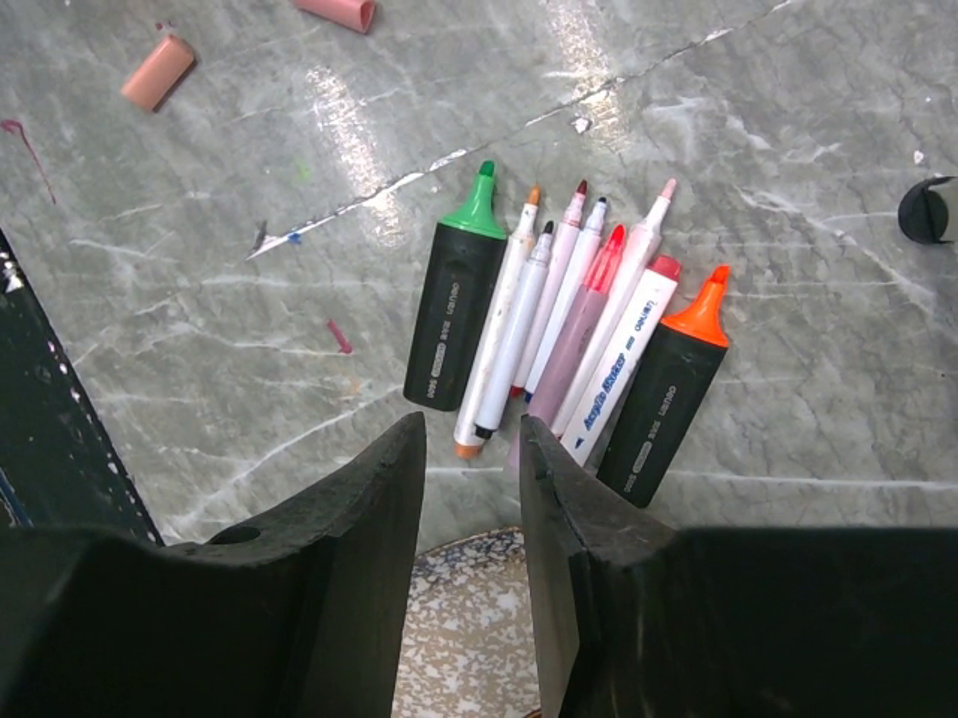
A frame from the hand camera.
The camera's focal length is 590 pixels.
- Checking alignment with the pink cap @ x=663, y=265: does the arm go left or right?
- right
- Please estimate how far the green-tipped highlighter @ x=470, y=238 lies ahead of the gripper tips along its pointing axis.
- 0.093 m
- What is the forward (approach-axis) distance from the jaw tips to the pink cap @ x=663, y=265?
- 0.084 m
